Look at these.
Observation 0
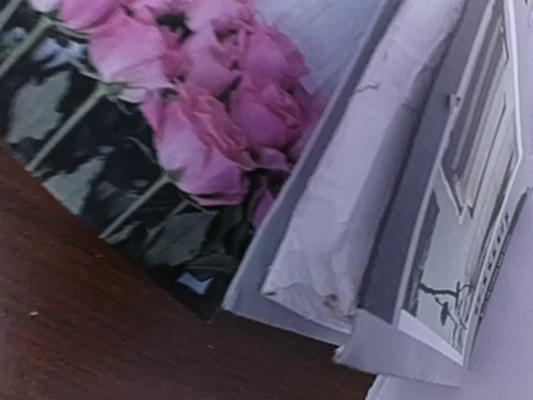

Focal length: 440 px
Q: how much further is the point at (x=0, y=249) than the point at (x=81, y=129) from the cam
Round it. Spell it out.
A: one inch
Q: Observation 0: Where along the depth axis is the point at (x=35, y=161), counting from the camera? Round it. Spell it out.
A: four inches
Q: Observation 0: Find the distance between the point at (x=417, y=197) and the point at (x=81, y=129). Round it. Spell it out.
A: three inches
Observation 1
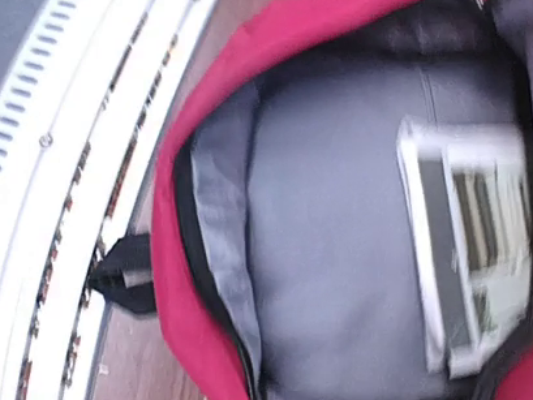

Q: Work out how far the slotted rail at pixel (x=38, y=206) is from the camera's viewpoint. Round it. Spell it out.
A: eleven inches
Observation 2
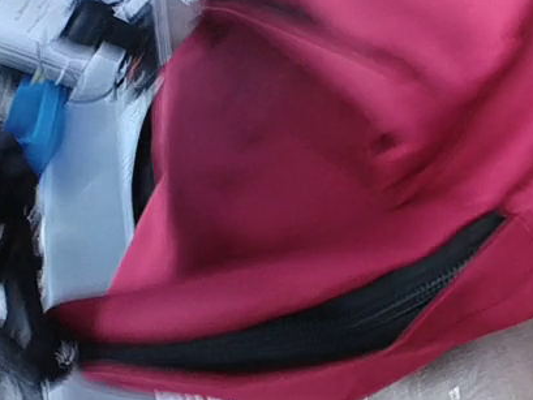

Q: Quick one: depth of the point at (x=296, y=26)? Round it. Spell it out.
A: seven inches
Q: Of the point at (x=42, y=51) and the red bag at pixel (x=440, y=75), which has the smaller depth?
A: the red bag at pixel (x=440, y=75)
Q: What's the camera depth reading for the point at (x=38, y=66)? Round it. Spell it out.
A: twenty-eight inches
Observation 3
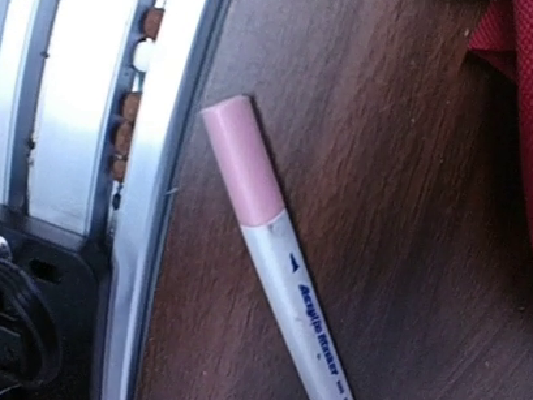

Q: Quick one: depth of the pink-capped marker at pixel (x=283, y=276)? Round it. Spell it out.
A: four inches
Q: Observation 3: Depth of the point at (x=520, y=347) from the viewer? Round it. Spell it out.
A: five inches
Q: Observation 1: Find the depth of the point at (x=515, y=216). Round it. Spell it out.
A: eleven inches
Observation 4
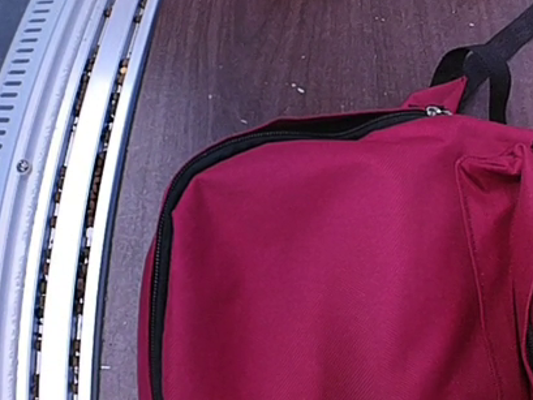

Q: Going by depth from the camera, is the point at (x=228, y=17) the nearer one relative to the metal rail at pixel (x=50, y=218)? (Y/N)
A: N
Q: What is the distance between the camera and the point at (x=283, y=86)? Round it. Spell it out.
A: thirteen inches
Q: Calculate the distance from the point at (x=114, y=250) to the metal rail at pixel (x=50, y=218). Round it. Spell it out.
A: two inches
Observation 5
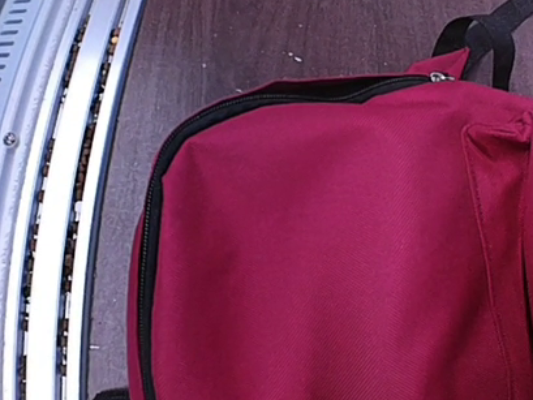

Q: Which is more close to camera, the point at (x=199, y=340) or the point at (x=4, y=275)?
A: the point at (x=199, y=340)
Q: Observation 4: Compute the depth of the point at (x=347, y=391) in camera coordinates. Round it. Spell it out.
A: seven inches
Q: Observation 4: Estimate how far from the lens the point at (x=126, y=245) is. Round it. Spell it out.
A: eleven inches
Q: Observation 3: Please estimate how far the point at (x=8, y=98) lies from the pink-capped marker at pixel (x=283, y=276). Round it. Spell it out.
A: four inches
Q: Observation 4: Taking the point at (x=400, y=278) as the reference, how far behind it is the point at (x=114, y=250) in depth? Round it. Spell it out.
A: four inches
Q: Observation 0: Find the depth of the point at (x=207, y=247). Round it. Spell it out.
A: five inches
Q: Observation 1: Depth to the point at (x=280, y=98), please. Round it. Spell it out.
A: eleven inches
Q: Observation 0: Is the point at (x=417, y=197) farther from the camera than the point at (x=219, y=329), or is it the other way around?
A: the point at (x=219, y=329)
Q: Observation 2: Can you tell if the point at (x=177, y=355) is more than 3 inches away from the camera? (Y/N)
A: Y
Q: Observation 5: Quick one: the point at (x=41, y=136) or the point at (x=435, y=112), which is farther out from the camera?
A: the point at (x=41, y=136)
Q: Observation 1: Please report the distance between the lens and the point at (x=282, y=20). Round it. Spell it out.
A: nine inches
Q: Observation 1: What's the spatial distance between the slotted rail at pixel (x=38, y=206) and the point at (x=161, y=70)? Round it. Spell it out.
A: five inches
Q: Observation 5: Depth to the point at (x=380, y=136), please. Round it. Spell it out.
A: seven inches
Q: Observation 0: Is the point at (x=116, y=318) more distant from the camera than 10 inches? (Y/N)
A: N
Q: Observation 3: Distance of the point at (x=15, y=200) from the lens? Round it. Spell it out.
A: five inches
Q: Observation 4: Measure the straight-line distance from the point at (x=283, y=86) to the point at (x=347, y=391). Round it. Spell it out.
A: nine inches
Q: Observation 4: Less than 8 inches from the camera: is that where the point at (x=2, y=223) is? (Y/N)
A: N
